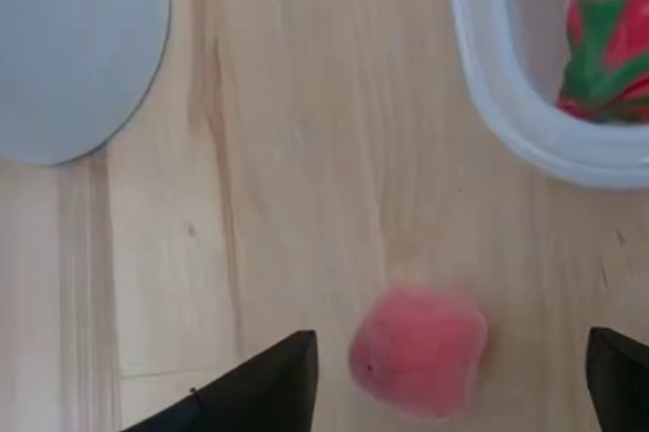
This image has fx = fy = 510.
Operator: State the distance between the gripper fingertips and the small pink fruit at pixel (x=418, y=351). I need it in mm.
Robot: It measures 7 millimeters.
